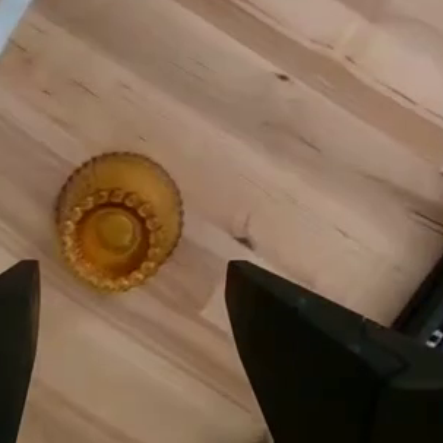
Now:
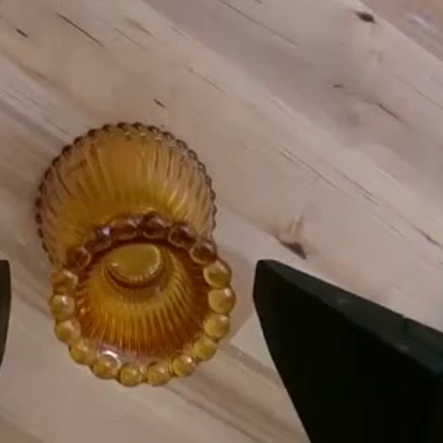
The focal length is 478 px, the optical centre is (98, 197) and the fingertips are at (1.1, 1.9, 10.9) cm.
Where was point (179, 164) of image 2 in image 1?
[152, 177]
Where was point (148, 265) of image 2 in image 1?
[126, 235]
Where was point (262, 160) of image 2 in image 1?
[217, 177]
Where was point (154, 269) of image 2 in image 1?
[129, 238]
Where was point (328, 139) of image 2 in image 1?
[264, 162]
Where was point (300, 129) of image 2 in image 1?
[244, 155]
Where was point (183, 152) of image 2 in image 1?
[159, 171]
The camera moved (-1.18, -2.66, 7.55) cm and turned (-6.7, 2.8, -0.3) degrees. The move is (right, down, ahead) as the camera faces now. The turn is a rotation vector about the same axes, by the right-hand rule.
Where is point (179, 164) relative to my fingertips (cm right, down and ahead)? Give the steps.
Match in image 1: (152, 177)
Lens distortion: small
Corrected for the turn = (152, 177) rotated by (6.7, -2.8, 0.3) degrees = (129, 121)
Disparity in x = 129 - 179 = -50 px
Pixels from centre = 129 - 98 = 31 px
Depth = (focal length * move right - pixels from centre * move ahead) / disparity = (478 * (-1.18) - 31 * 7.55) / (-50) = (-564.04 - 234.05) / (-50) = -798.09 / (-50) = 16.0 cm
Right of the camera = (x - centre x) * depth / focal length = (179 - 98) * 16.0 / 478 = 2.7 cm
Down from the camera = (y - centre y) * depth / focal length = (164 - 197) * 16.0 / 478 = -1.1 cm
From the fingertips = (right, down, depth) - fingertips = (2.7, -1.1, 16.0) - (1.1, 1.9, 10.9) = (1.6, -3.0, 5.1) cm
Would closing now pinch that exact spot? no
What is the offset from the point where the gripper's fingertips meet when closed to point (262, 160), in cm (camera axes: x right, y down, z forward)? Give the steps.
Match in image 1: (217, 177)
Lens distortion: small
Corrected for the turn = (217, 177) rotated by (6.7, -2.8, 0.3) degrees = (194, 122)
Disparity in x = 194 - 262 = -68 px
Pixels from centre = 194 - 98 = 96 px
Depth = (focal length * move right - pixels from centre * move ahead) / disparity = (478 * (-1.18) - 96 * 7.55) / (-68) = (-564.04 - 724.8) / (-68) = -1288.84 / (-68) = 19.0 cm
Right of the camera = (x - centre x) * depth / focal length = (262 - 98) * 19.0 / 478 = 6.5 cm
Down from the camera = (y - centre y) * depth / focal length = (160 - 197) * 19.0 / 478 = -1.5 cm
From the fingertips = (right, down, depth) - fingertips = (6.5, -1.5, 19.0) - (1.1, 1.9, 10.9) = (5.4, -3.4, 8.1) cm
Would closing now pinch that exact spot? no
